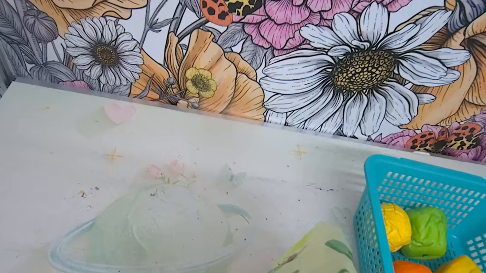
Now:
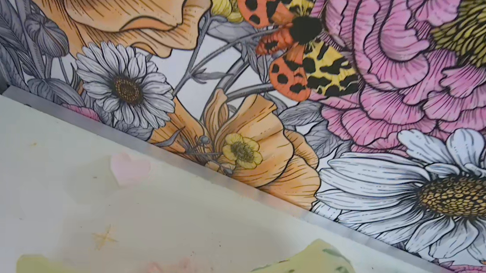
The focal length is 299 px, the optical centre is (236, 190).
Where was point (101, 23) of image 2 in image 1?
[79, 4]
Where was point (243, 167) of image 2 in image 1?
[205, 97]
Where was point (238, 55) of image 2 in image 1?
[177, 1]
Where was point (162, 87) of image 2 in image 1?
[131, 44]
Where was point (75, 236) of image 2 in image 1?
[92, 158]
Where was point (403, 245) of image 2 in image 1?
[341, 131]
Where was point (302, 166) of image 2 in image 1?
[246, 81]
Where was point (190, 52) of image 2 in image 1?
[144, 8]
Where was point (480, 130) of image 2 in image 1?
[349, 11]
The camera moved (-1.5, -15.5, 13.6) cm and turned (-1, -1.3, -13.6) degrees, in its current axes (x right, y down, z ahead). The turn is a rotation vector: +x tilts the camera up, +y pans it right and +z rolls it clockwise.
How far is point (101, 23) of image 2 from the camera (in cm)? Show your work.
Match in image 1: (79, 4)
Lens distortion: small, but non-square pixels can throw off triangulation
Estimated depth ≈ 32.4 cm
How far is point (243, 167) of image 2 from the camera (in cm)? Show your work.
Match in image 1: (205, 97)
Lens distortion: small, but non-square pixels can throw off triangulation
Estimated depth ≈ 44.3 cm
